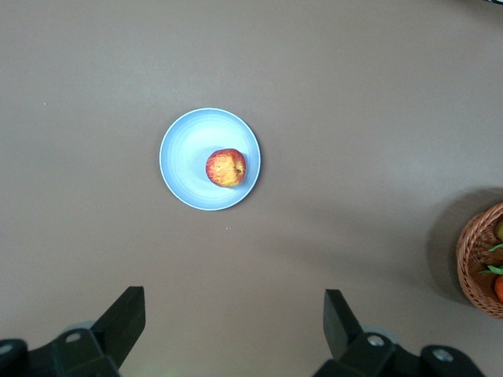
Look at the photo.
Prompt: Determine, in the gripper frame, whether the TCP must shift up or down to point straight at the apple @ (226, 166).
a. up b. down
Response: a.

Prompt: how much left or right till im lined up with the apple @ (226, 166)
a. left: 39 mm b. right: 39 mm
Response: a.

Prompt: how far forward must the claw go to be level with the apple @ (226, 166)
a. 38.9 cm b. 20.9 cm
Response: a.

